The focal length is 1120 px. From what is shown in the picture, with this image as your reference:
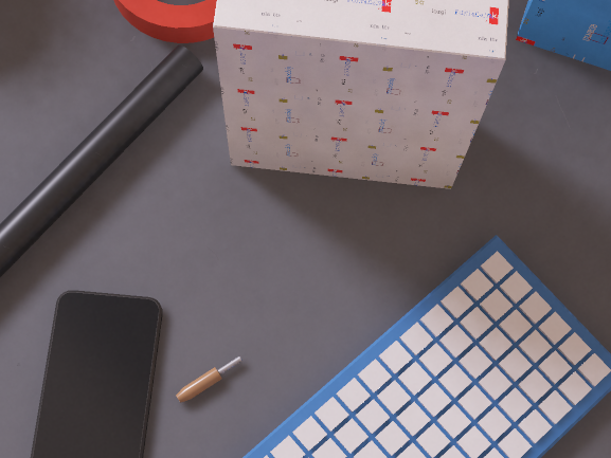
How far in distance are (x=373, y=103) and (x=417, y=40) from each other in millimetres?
77

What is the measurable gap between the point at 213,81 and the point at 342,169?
11.9 centimetres

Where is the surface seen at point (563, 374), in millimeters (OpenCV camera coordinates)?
(173, 98, 739)

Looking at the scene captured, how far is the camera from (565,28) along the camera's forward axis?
2.598 ft

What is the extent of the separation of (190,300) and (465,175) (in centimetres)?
21.5

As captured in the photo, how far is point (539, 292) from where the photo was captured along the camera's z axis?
75.9 centimetres

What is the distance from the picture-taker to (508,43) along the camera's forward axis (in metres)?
0.831

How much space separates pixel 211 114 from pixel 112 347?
0.599ft

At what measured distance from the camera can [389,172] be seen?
0.777 m

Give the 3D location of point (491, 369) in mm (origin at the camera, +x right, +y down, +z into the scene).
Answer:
(125, 94, 742)

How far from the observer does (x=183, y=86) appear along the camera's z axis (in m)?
0.799

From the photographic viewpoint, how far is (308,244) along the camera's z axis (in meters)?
0.781

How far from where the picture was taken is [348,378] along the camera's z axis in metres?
0.739

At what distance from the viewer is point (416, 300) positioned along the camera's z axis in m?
0.770

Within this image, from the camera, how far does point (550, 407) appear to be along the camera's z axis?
73.2 cm

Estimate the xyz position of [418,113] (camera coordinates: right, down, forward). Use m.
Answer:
(0.069, -0.070, 0.676)

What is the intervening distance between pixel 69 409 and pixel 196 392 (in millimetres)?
83
